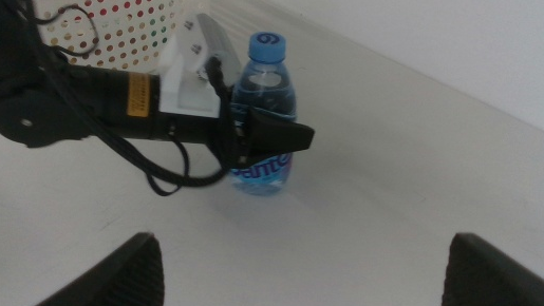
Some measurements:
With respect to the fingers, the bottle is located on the left.
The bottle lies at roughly 39.7 cm from the camera.
